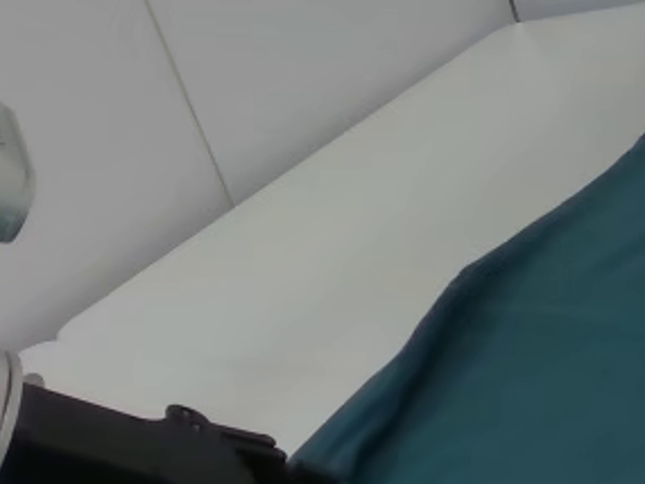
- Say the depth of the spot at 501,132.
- 107.6 cm
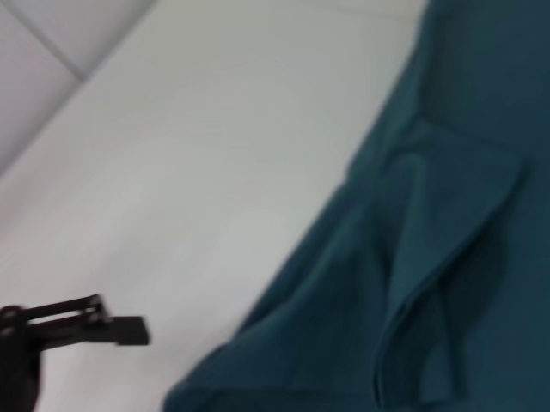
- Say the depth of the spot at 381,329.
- 31.9 cm
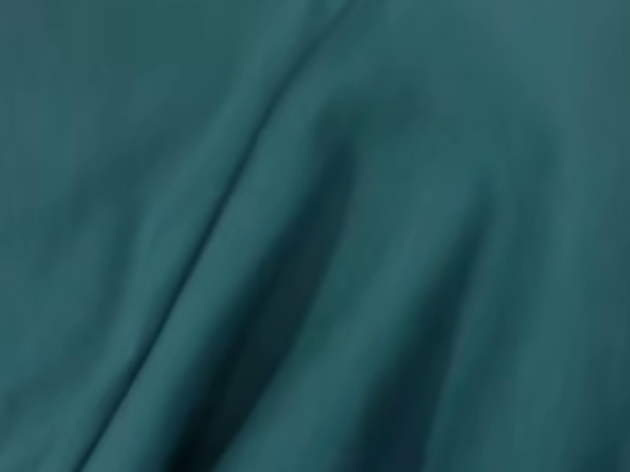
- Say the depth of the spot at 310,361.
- 22.6 cm
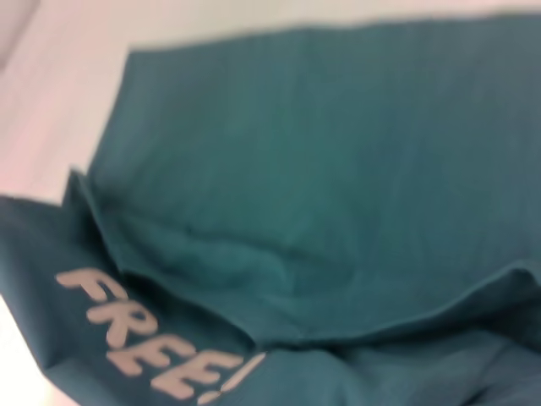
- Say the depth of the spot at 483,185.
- 35.4 cm
